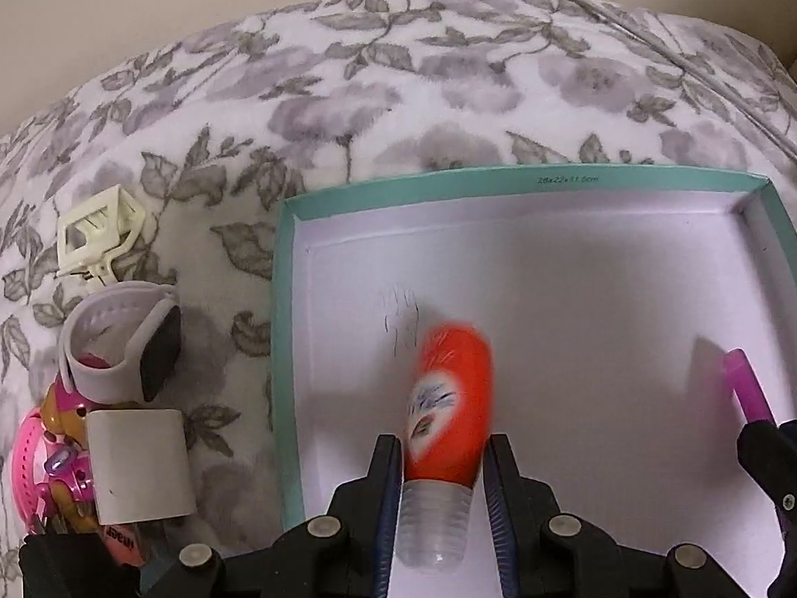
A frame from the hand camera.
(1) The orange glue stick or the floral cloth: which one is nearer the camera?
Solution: The orange glue stick
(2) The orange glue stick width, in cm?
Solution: Approximately 2.1cm
